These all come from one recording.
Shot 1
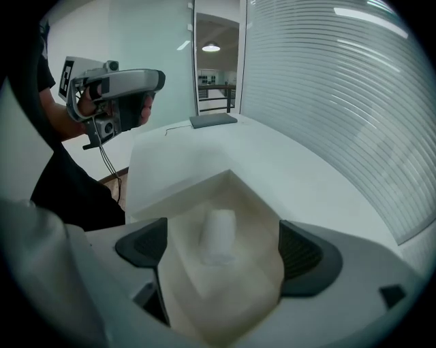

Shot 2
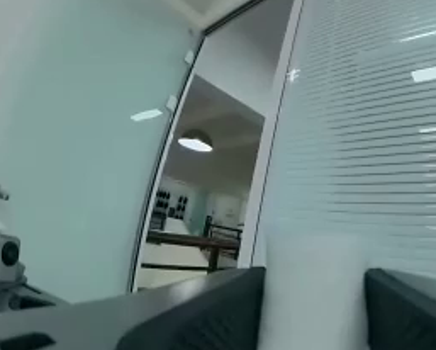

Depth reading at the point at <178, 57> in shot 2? 69.7 inches
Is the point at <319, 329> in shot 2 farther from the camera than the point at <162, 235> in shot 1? yes
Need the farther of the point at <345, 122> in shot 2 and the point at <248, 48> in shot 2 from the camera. the point at <248, 48> in shot 2
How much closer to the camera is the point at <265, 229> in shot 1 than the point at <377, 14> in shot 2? 17.8 inches
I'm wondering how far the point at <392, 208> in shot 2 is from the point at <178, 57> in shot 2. 68.0 inches
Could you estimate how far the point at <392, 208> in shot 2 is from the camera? 17.8 inches
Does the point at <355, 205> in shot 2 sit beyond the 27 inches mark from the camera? no
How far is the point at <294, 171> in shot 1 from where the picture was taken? 9.6 inches
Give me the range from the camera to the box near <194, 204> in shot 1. 7.2 inches
